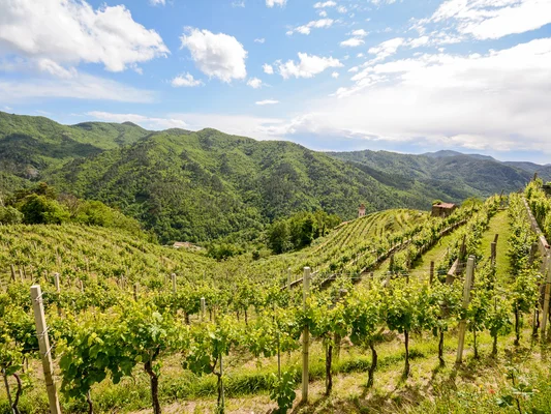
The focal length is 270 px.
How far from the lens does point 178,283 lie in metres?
24.1

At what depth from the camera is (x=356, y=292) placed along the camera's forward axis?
20.6ft

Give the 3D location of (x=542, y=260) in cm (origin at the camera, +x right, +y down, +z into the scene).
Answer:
(944, 190, 963)

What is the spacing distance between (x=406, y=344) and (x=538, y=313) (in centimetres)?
446

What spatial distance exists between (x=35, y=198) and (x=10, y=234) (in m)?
25.4

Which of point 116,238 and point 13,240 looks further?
point 116,238

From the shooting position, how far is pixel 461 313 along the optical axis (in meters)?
6.57

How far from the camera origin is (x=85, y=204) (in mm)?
62783

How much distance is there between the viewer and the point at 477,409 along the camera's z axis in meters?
3.61

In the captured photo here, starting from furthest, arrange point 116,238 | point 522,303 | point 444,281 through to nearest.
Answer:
1. point 116,238
2. point 444,281
3. point 522,303

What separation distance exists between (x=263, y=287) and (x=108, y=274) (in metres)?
16.2

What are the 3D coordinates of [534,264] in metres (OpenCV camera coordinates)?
(8.58, 1.91, 9.00)

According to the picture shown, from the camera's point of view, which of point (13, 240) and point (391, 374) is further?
point (13, 240)

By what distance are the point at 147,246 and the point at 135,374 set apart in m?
30.9

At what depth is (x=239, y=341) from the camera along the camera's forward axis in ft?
18.0

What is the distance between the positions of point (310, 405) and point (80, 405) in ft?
17.0

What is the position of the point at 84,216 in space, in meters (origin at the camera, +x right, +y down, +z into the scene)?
(-37.33, 1.98, 52.63)

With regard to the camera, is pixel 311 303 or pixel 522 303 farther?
pixel 522 303

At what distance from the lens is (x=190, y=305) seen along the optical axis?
10142 millimetres

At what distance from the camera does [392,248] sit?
25.1m

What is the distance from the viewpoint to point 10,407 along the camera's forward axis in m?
5.98

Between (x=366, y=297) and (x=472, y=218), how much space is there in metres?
25.2

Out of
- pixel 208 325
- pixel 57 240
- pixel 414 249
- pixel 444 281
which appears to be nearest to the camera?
pixel 208 325
